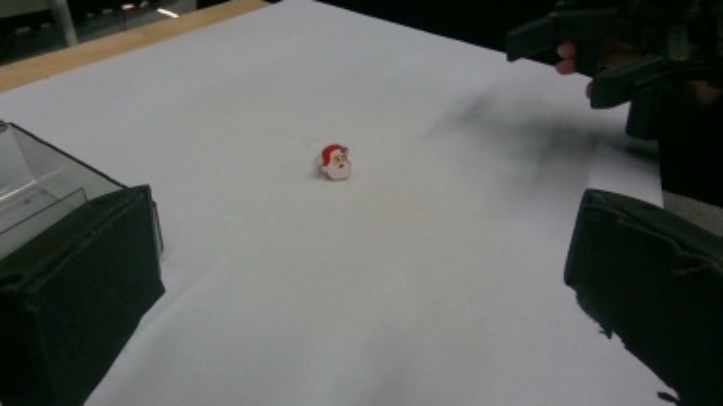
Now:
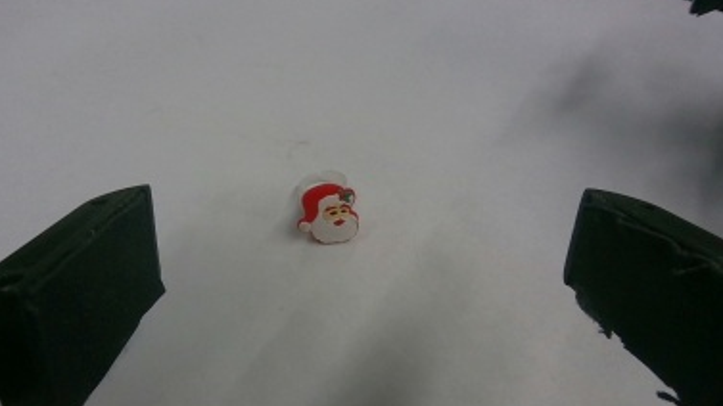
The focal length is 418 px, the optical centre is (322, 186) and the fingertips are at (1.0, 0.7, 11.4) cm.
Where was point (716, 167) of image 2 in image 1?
[550, 148]
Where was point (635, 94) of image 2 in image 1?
[508, 113]
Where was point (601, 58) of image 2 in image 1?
[488, 95]
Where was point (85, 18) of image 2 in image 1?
[174, 83]
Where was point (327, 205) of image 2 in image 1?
[335, 155]
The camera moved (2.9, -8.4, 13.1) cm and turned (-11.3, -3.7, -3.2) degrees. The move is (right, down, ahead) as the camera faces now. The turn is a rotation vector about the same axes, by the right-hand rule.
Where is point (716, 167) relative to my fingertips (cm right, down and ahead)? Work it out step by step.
In image 1: (550, 148)
Lens distortion: small
Without the rotation = (550, 148) rotated by (11.3, 3.7, 3.2) degrees = (600, 74)
Shift in x = 600 - 716 = -116 px
Pixels from centre = 600 - 322 = 278 px
Depth = (focal length × move right - pixels from centre × move ahead) / shift = (418 × 2.9 - 278 × 13.1) / (-116) = (1212.2 - 3641.8) / (-116) = -2429.6 / (-116) = 20.9 cm
Right of the camera ≈ 19.9 cm
Down from the camera ≈ -0.9 cm
Offset = (right, down, depth) - fingertips = (19.9, -0.9, 20.9) - (1.0, 0.7, 11.4) = (18.9, -1.6, 9.5) cm
Would the fingertips close on that exact spot? no
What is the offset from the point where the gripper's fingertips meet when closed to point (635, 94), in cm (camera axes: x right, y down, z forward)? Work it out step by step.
In image 1: (508, 113)
Lens distortion: small
Without the rotation = (508, 113) rotated by (11.3, 3.7, 3.2) degrees = (559, 32)
Shift in x = 559 - 635 = -76 px
Pixels from centre = 559 - 322 = 237 px
Depth = (focal length × move right - pixels from centre × move ahead) / shift = (418 × 2.9 - 237 × 13.1) / (-76) = (1212.2 - 3104.7) / (-76) = -1892.5 / (-76) = 24.9 cm
Right of the camera ≈ 18.9 cm
Down from the camera ≈ -5.5 cm
Offset = (right, down, depth) - fingertips = (18.9, -5.5, 24.9) - (1.0, 0.7, 11.4) = (17.9, -6.2, 13.5) cm
Would the fingertips close on that exact spot? no
